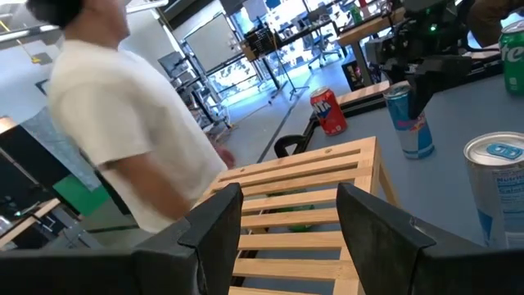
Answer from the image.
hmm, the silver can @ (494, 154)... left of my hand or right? right
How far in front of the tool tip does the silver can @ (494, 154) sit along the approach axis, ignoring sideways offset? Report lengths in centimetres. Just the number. 13.5
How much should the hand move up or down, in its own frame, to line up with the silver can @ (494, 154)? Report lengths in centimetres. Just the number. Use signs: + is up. -3.3
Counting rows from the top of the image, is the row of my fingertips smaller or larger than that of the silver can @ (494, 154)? larger
